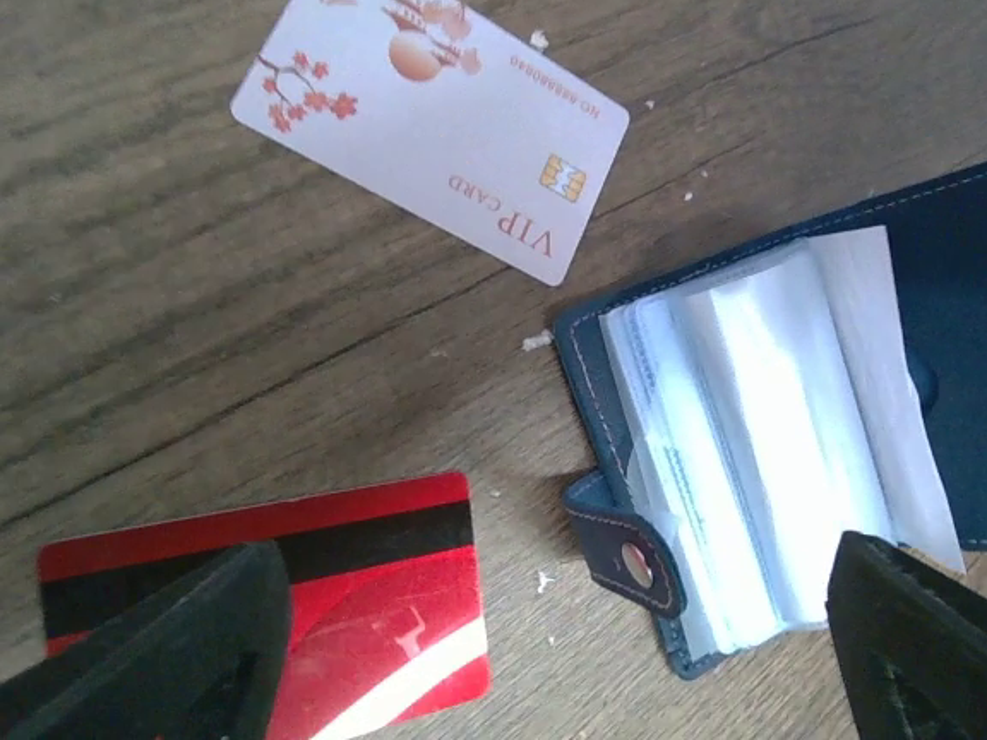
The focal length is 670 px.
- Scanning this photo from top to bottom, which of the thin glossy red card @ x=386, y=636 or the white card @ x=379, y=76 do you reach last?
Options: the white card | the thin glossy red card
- the thin glossy red card
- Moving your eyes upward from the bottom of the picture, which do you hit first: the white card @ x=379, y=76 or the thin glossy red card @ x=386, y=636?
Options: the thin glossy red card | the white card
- the thin glossy red card
